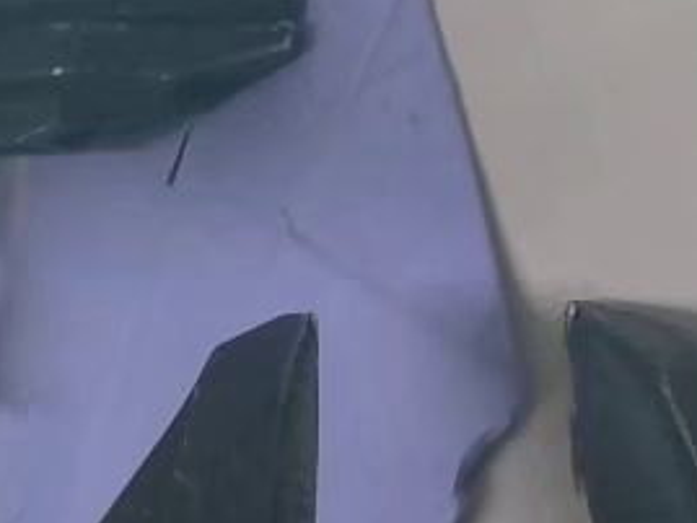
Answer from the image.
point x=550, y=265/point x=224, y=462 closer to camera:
point x=224, y=462
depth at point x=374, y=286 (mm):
122
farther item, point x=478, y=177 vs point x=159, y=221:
point x=159, y=221
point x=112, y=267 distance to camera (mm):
164
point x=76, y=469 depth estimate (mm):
167
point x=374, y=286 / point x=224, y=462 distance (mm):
52
